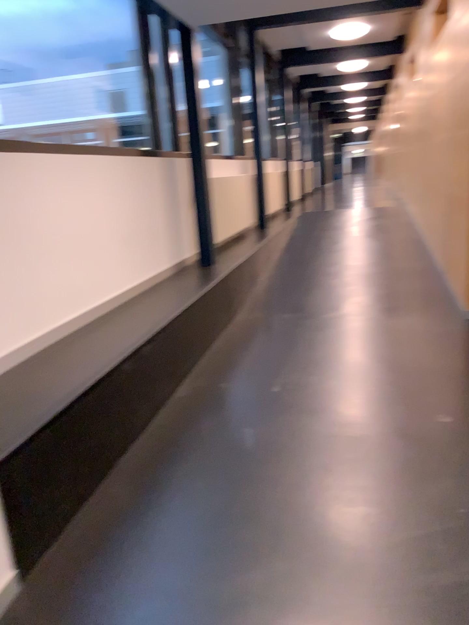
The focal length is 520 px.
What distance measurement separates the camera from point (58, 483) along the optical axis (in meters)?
2.19

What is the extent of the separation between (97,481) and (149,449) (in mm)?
310

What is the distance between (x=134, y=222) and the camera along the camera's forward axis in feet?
14.1

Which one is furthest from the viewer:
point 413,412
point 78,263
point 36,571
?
point 78,263

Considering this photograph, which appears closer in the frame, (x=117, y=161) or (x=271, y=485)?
(x=271, y=485)

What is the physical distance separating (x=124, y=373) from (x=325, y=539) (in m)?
1.41

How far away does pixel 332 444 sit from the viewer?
2615 millimetres

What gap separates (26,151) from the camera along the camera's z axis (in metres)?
2.85

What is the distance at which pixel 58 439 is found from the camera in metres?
2.19

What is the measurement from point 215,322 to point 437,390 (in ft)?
7.08

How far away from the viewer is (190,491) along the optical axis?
2.31m

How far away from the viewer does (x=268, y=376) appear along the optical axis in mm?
3566

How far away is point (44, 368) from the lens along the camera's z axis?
2518 millimetres

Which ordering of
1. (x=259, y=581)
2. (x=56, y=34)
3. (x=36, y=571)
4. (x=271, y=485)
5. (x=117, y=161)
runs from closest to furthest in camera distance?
(x=259, y=581)
(x=36, y=571)
(x=271, y=485)
(x=117, y=161)
(x=56, y=34)

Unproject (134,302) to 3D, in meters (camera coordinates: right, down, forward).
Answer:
(-0.73, -0.02, 3.85)

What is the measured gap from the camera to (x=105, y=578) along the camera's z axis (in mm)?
1831

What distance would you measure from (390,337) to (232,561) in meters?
2.64

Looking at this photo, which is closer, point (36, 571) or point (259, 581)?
point (259, 581)

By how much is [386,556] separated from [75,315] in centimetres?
237

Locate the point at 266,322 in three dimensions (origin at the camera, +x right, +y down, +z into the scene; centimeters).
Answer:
(30, 15, 468)

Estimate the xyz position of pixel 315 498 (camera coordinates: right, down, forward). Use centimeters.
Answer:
(35, 82, 220)

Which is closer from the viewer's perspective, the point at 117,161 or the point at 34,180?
the point at 34,180

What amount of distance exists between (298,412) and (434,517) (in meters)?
1.07
